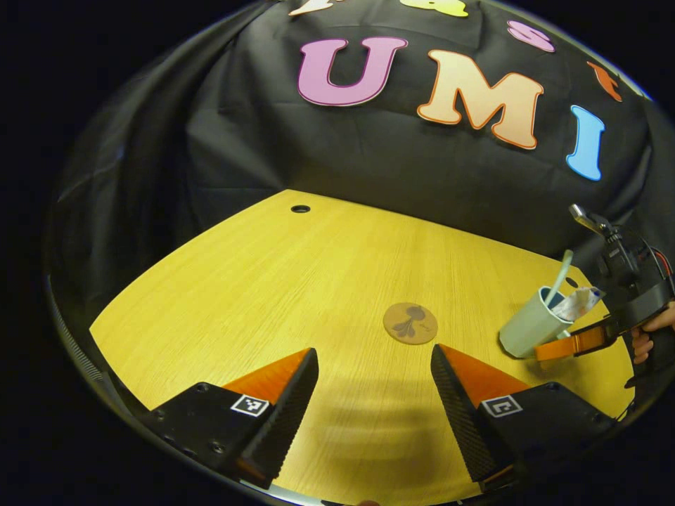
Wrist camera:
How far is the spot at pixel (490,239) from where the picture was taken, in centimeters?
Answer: 55.8 centimeters.
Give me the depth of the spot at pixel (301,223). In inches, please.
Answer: 20.5 inches.
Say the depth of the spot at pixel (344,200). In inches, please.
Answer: 26.6 inches.
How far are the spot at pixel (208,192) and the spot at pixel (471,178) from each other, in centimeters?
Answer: 84.3 centimeters.
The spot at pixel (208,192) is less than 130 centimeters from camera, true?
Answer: Yes.
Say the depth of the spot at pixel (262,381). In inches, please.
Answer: 3.8 inches.
